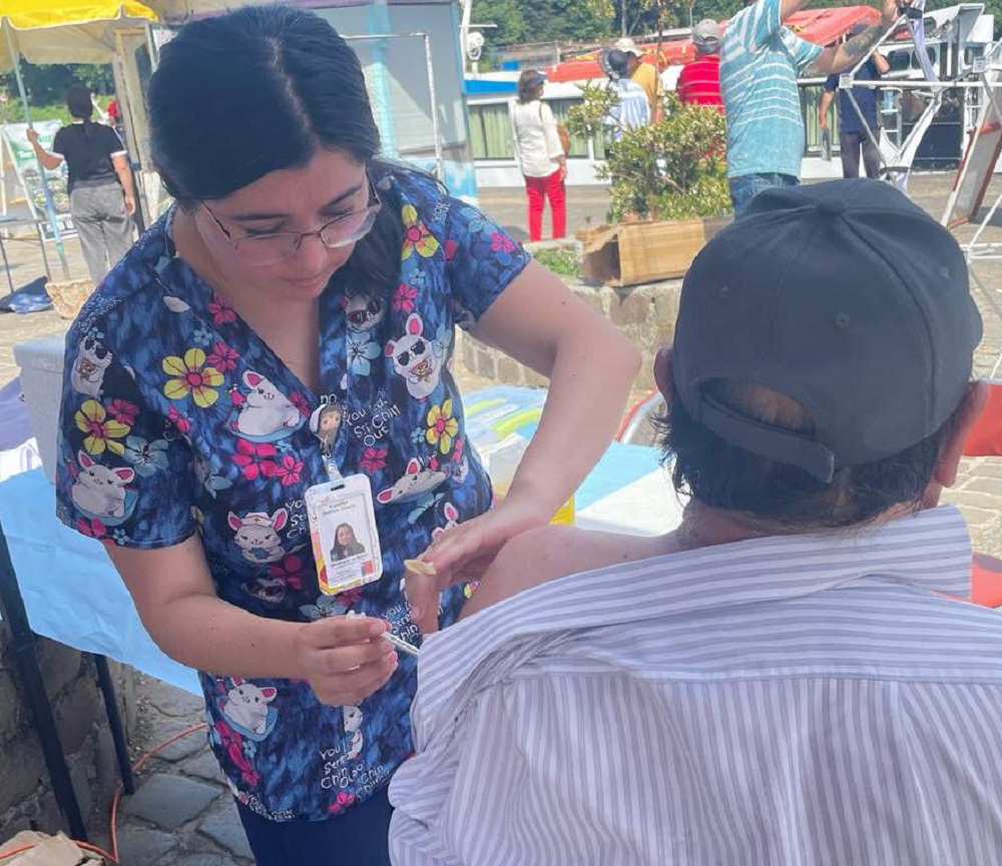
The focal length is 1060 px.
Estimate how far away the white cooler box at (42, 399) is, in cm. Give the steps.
Edge pixels: (59, 334), (49, 481)
Physical span ≈ 38.9 cm
Apparent span = √((59 - 49)² + (481 - 334)²) = 147 px
Distance from the camera = focal length × physical span / apparent span = 1060 × 38.9 / 147 = 280.5 cm
